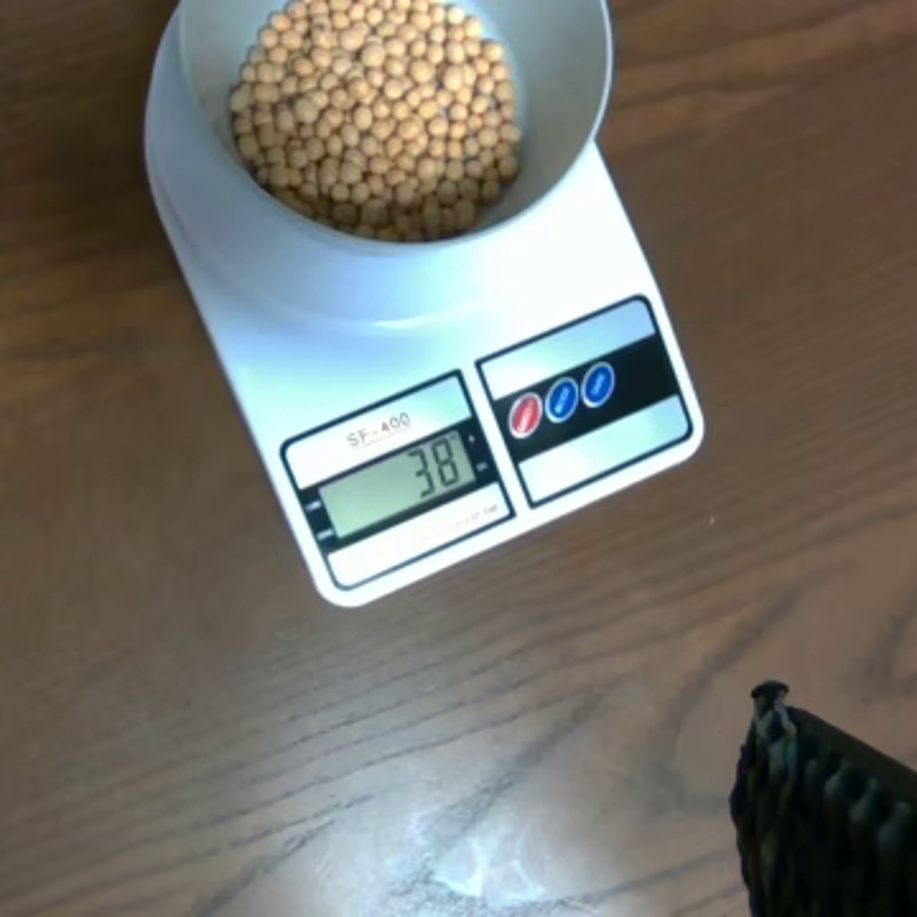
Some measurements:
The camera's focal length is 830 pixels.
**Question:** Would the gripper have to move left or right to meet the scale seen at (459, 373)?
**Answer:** It's right for the scale seen at (459, 373).

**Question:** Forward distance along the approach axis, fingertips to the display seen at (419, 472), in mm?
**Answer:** 184 millimetres forward.

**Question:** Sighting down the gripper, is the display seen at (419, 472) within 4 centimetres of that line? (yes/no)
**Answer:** No.

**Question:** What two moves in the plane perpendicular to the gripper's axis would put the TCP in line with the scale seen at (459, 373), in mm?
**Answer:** Aligning the claw with the scale seen at (459, 373) in the gripper frame takes 34 millimetres right and 27 millimetres down.

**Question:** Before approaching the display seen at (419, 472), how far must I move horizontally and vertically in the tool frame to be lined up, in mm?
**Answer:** Move the gripper 20 millimetres right and 57 millimetres down.

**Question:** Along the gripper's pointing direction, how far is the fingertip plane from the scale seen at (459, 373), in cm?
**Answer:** Still 19.9 centimetres.

